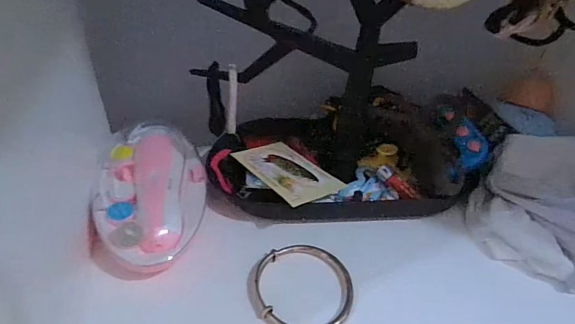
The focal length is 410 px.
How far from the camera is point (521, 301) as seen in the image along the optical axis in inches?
11.91

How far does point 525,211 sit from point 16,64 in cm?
35.3

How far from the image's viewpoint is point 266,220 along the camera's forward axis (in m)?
0.33

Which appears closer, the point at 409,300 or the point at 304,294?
the point at 304,294

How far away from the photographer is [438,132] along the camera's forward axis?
345 millimetres

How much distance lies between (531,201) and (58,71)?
13.84 inches

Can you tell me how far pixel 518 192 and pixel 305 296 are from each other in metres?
0.18

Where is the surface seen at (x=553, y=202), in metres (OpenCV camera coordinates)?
(0.197, 0.029, 0.313)

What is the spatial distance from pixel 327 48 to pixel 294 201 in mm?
111

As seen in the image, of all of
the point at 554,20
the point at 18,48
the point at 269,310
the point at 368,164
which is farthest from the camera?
the point at 368,164

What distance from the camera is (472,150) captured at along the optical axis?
35.3 centimetres

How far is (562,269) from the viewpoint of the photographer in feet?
0.97

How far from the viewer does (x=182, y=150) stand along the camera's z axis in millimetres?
340

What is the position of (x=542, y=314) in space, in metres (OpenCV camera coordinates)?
(0.178, 0.106, 0.298)

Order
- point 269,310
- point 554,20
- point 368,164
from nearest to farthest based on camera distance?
1. point 269,310
2. point 554,20
3. point 368,164

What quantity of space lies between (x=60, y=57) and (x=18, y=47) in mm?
51

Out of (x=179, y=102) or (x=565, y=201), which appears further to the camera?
(x=179, y=102)

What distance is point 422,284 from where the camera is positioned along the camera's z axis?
0.32m

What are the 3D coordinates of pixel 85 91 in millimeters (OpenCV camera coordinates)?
(-154, -54, 302)

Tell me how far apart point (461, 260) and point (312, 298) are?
121 millimetres

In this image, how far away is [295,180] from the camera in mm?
318

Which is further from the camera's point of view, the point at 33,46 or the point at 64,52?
the point at 64,52

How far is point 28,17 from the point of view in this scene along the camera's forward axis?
0.747ft
